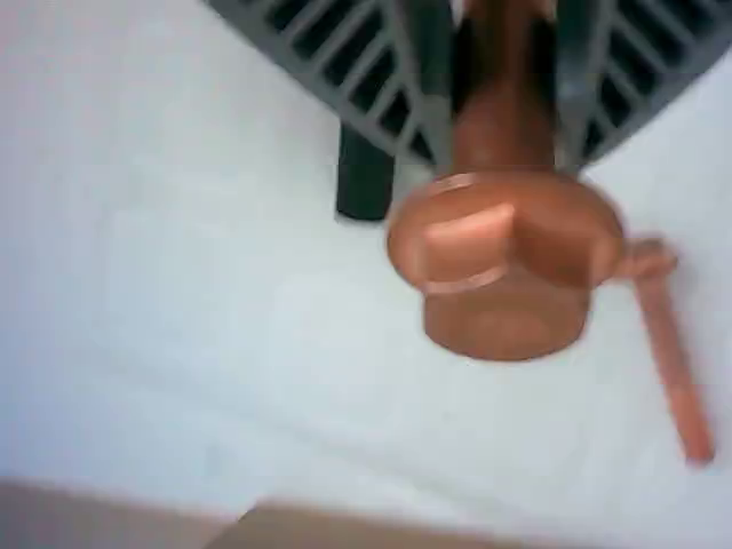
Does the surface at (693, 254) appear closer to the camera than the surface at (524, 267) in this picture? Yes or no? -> no
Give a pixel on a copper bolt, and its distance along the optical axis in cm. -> (503, 262), 18.3 centimetres
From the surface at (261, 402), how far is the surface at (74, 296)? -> approximately 19.2 centimetres
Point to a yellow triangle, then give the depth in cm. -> can't see any yellow triangle
